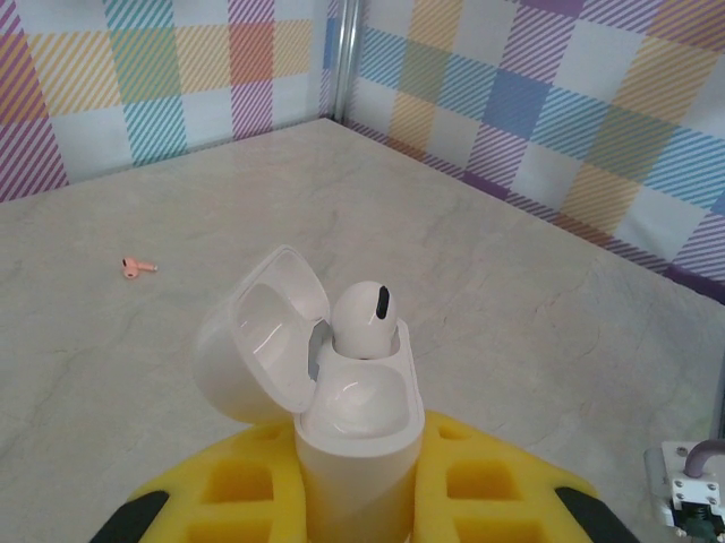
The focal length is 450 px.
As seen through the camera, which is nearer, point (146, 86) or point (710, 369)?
point (710, 369)

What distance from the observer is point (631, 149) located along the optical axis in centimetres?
62.5

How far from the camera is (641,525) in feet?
1.044

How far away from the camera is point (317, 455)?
6.5 cm

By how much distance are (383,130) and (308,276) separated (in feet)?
2.689

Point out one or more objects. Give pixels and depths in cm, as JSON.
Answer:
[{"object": "open case", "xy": [357, 447], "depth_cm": 6.5}]

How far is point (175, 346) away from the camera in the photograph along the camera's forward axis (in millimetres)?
382

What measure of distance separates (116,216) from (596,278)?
0.590 meters

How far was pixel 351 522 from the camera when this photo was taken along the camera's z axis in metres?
0.069

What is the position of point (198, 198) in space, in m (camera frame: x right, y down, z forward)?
(-0.202, -0.096, 0.571)

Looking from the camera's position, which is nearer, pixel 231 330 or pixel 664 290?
pixel 231 330

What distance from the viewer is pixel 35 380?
337 mm

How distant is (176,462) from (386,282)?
0.901ft

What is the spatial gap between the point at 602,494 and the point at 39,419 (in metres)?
0.417

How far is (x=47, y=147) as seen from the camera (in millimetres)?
528

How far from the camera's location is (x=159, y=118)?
62.2 centimetres

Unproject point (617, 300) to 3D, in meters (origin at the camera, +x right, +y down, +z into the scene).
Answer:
(0.316, 0.033, 0.532)

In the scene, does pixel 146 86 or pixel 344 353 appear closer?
pixel 344 353
